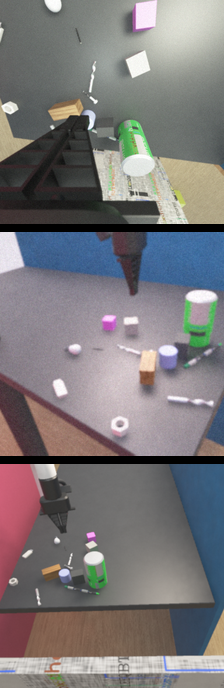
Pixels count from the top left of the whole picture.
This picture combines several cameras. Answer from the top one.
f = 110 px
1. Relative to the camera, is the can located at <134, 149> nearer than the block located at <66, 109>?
yep
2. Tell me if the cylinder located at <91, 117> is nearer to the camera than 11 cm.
nope
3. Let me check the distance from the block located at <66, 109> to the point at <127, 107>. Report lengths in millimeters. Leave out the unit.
150
